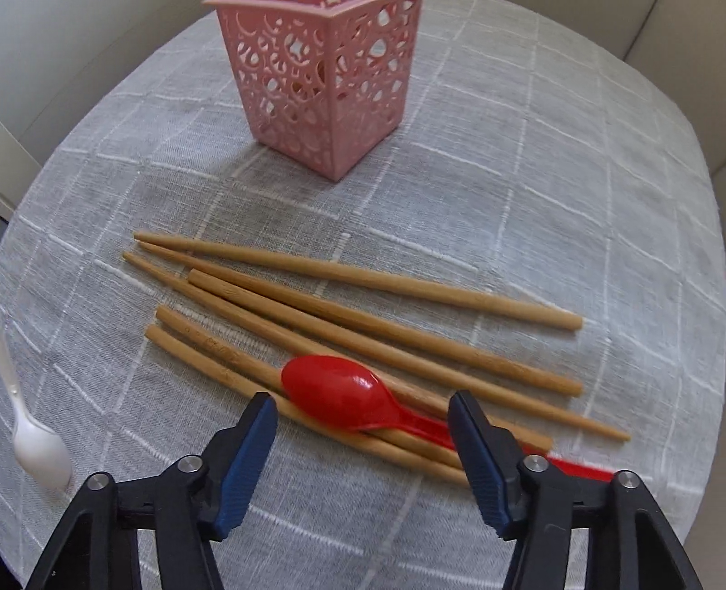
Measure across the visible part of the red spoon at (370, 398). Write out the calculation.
Real size ~ 2.2 cm
Edges: (360, 431), (378, 376)
Size in the image = sqrt((378 - 360)**2 + (431 - 376)**2) = 58 px
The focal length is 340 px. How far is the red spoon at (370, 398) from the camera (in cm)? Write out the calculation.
Depth = focal length * real size / size in the image = 340 * 2.2 / 58 = 12.9 cm
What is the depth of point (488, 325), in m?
0.143
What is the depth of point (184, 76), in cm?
20.2
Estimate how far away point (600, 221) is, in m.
0.164
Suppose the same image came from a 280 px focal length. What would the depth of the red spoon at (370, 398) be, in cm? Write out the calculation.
Depth = focal length * real size / size in the image = 280 * 2.2 / 58 = 10.6 cm
